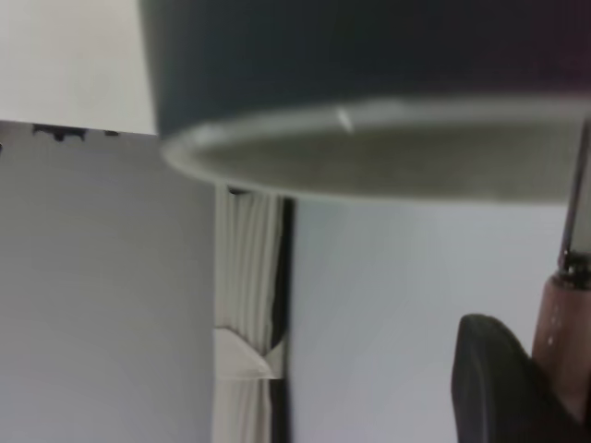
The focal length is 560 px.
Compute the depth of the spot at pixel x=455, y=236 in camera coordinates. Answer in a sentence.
The spot at pixel x=455, y=236 is at a depth of 0.60 metres.
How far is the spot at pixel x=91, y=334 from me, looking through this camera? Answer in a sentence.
In this image, the depth of the spot at pixel x=91, y=334 is roughly 1.45 metres.
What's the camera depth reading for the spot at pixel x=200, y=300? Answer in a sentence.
The depth at the spot at pixel x=200, y=300 is 1.51 metres.
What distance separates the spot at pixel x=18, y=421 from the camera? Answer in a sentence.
In camera coordinates, the spot at pixel x=18, y=421 has a depth of 1.41 metres.
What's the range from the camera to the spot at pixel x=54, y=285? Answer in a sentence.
In camera coordinates, the spot at pixel x=54, y=285 has a depth of 1.44 metres.
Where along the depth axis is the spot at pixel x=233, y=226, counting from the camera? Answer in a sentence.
The camera is separated from the spot at pixel x=233, y=226 by 1.39 metres.
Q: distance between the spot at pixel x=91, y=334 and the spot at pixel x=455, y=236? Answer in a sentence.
The actual distance between the spot at pixel x=91, y=334 and the spot at pixel x=455, y=236 is close to 1.13 metres.
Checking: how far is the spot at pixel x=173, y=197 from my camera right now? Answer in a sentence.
The range from the camera to the spot at pixel x=173, y=197 is 1.51 metres.
